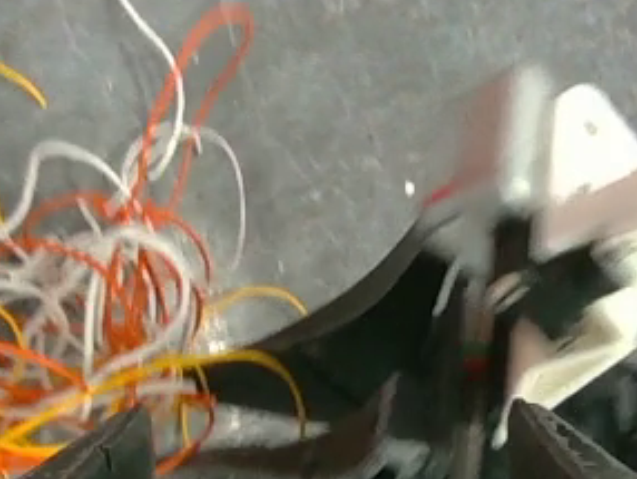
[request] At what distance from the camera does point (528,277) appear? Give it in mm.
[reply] 171mm
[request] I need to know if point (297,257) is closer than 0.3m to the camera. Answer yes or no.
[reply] No
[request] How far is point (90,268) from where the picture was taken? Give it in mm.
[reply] 327mm
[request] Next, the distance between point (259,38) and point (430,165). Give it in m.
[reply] 0.121m
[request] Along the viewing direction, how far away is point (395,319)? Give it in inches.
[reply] 9.5in
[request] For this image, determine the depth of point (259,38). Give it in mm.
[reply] 400mm
